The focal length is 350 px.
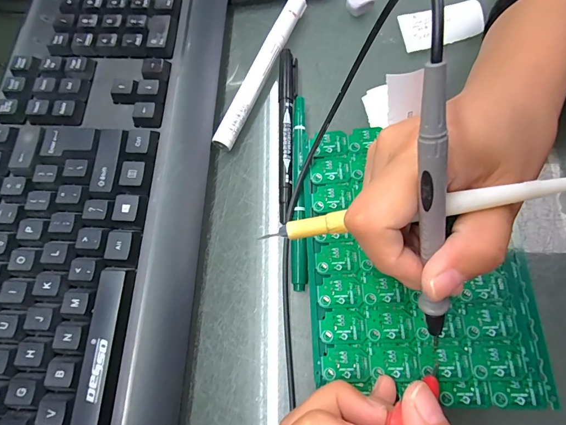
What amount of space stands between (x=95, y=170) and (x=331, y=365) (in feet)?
0.632

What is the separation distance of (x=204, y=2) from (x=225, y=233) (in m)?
0.200

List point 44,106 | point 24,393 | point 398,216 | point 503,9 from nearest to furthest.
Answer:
1. point 398,216
2. point 24,393
3. point 503,9
4. point 44,106

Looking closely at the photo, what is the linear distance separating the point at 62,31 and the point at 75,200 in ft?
0.470

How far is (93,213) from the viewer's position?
222 mm

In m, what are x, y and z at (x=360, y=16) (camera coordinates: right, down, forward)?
(0.064, -0.160, 0.285)

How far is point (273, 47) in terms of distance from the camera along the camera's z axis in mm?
269

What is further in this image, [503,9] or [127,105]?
[127,105]

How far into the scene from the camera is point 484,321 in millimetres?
187

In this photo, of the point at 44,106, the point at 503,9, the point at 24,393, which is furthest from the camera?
the point at 44,106

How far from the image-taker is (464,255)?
137 millimetres

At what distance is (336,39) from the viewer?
283 millimetres

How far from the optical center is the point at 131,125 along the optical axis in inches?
9.74

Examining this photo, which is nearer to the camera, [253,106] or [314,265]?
[314,265]

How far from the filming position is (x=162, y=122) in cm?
25.0

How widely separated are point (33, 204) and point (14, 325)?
2.92 inches

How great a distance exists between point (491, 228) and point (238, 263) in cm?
15.0

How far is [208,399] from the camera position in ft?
0.687

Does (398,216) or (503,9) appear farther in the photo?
(503,9)

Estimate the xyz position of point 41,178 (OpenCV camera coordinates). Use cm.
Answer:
(-15.9, -2.2, 22.9)

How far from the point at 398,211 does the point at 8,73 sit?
0.966 ft

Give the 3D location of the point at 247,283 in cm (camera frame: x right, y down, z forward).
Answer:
(-2.3, 4.7, 22.8)

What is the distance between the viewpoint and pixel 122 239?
0.216 meters
